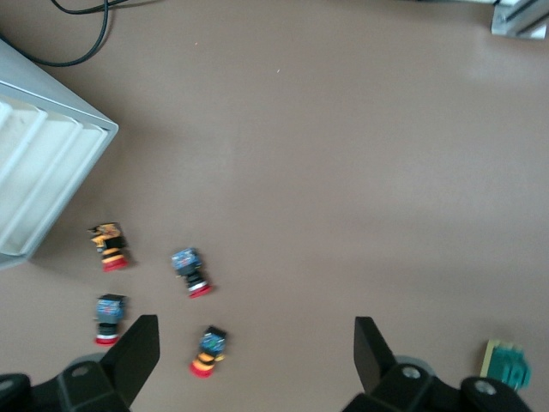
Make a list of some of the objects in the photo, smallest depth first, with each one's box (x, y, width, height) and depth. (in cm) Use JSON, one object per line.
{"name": "white plastic bin", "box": [0, 41, 118, 228], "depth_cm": 43.8}
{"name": "silver metal bracket", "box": [492, 0, 57, 39], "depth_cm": 47.3}
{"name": "small toy figure", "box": [172, 248, 40, 51], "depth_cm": 52.2}
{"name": "small toy figure", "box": [88, 222, 40, 50], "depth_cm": 52.5}
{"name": "small toy figure", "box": [190, 326, 36, 53], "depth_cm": 52.9}
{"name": "small toy figure", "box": [95, 294, 31, 52], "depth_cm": 53.6}

